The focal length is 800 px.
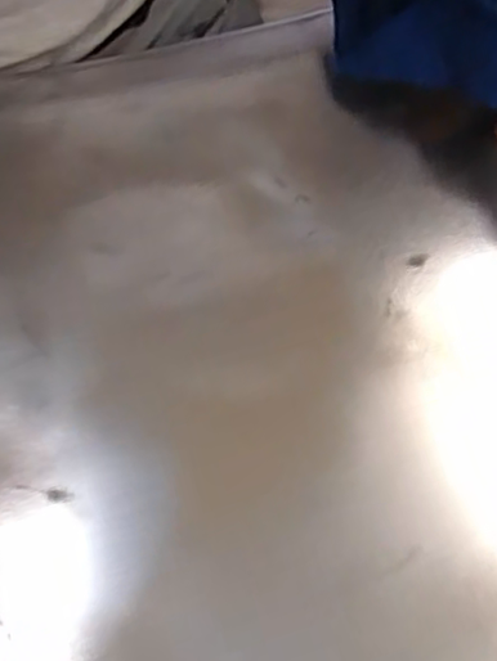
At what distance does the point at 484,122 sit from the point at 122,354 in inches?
8.42

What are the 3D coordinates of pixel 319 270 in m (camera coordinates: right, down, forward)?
(0.035, -0.029, 0.388)

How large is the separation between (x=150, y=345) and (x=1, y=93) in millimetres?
160

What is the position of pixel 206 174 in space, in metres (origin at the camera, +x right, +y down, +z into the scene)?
(-0.021, -0.078, 0.395)

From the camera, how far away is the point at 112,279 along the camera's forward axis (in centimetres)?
39.1

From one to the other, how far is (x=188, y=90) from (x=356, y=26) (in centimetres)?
9.2

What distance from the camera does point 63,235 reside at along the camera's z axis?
39.7 cm

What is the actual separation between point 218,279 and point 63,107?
0.123m

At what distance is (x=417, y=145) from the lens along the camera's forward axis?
397mm

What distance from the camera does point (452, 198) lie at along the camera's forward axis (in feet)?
1.273

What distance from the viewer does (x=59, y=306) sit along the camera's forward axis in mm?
391

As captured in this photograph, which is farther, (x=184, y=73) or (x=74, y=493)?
(x=184, y=73)

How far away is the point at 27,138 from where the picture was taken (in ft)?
1.338

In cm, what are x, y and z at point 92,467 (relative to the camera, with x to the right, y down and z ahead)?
(-7.1, 6.2, 37.7)

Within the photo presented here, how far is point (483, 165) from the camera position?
39.3cm

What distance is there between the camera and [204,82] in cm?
40.9

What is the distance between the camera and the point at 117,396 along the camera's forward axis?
0.382 metres

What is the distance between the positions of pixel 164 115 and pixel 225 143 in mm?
35

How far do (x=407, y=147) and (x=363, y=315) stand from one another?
3.58 inches
